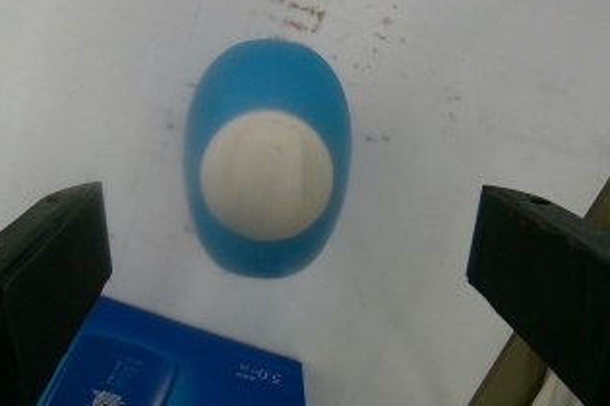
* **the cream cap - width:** 3cm
